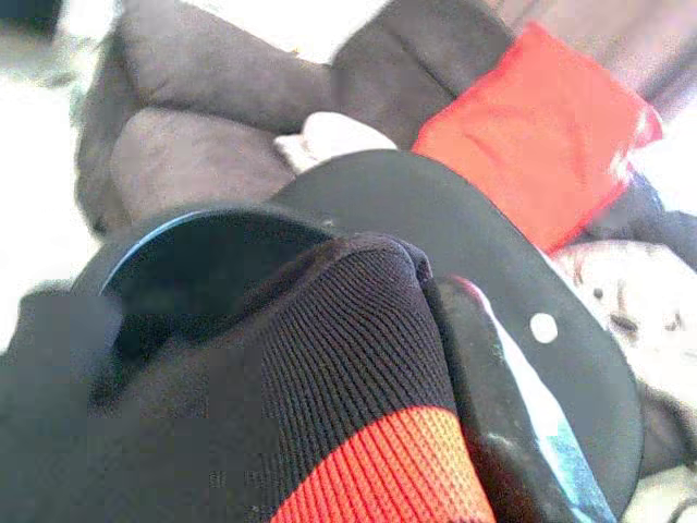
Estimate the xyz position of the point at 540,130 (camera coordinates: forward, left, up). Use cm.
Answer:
(87.6, -38.6, 25.6)

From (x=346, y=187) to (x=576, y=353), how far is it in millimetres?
270

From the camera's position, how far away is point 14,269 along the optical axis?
0.850 metres

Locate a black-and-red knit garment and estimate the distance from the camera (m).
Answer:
[350,381], 0.063 m

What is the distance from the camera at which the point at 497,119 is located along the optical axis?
884 millimetres

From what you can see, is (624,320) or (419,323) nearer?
(419,323)

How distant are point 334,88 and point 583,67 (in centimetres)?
55.8

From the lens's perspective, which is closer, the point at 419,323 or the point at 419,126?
the point at 419,323

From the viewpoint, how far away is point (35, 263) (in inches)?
34.70

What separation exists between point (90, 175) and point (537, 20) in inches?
45.65

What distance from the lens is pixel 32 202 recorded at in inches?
38.30

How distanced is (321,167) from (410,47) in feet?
2.544

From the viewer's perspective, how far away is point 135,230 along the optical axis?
0.640ft

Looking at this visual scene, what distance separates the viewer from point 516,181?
0.861 metres

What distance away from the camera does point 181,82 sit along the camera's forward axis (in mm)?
791

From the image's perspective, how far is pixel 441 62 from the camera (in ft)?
3.449

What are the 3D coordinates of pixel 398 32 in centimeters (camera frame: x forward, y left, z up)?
(110.8, -12.6, 57.2)

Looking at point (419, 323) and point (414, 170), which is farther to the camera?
point (414, 170)
